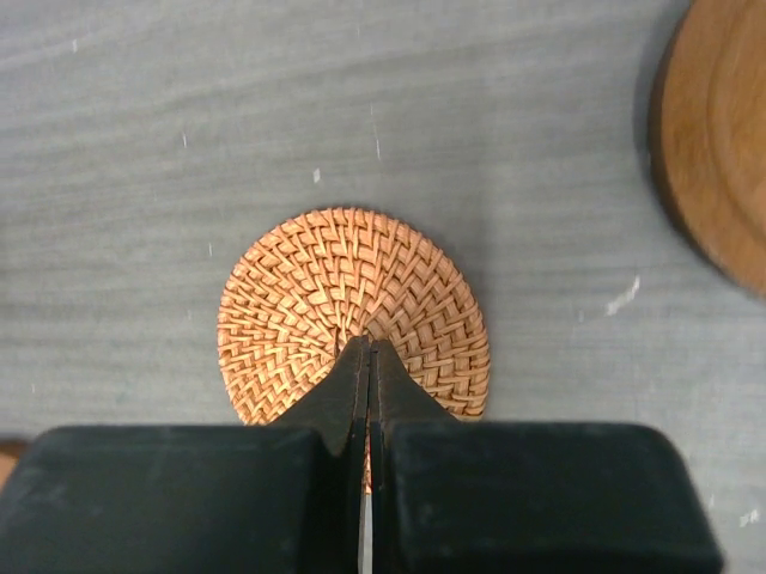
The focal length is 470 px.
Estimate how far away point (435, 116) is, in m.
0.142
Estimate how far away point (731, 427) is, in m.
0.131
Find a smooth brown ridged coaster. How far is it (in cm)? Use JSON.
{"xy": [709, 107], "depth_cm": 11.2}
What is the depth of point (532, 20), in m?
0.131
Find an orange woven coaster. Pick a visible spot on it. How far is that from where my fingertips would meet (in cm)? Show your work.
Where the fingertips would meet: pixel (369, 348), depth: about 14.9 cm
Orange woven coaster: pixel (336, 275), depth: about 15.3 cm
Forward = object depth - fingertip depth = 15.3 - 14.9 = 0.4 cm
Right of the fingertips: about -1.1 cm
Down from the fingertips: about -2.3 cm
Straight-line distance = sqrt(forward^2 + right^2 + down^2) = sqrt(0.4^2 + (-1.1)^2 + (-2.3)^2) = 2.6 cm
